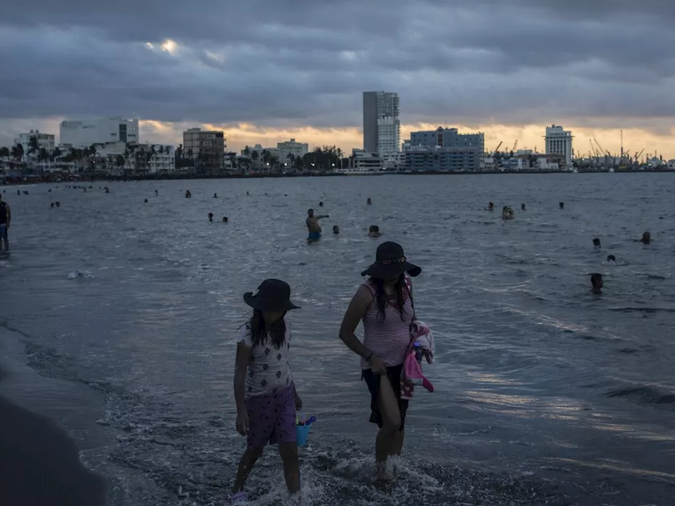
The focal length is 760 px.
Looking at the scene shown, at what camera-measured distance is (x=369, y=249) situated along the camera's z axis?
90.5ft

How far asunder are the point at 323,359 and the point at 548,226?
32611 millimetres

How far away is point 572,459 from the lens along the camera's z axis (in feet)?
21.0

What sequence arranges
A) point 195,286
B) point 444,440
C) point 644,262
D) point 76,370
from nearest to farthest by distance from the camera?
1. point 444,440
2. point 76,370
3. point 195,286
4. point 644,262

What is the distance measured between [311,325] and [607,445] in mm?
6554

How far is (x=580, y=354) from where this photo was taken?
10.7m

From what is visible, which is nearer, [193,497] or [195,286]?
[193,497]

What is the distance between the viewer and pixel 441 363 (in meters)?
10.2

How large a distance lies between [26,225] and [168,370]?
34.7 metres

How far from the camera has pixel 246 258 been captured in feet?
80.6

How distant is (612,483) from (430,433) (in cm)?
180

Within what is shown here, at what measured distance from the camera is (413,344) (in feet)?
17.7

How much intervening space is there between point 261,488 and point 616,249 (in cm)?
2488

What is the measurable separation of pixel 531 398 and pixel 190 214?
47533 millimetres

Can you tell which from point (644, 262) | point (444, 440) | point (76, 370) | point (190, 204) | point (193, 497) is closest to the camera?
point (193, 497)

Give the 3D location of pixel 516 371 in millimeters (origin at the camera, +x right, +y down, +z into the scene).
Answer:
(2333, 1545, 9773)

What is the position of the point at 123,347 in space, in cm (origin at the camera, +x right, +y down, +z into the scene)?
(-301, 133, 1084)

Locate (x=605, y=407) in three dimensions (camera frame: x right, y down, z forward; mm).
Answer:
(2910, 1680, 8111)

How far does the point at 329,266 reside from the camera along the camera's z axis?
22.3 metres

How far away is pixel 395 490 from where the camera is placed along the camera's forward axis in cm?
579

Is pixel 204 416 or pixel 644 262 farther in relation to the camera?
pixel 644 262

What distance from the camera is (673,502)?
552 centimetres

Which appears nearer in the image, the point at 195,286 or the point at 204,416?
the point at 204,416
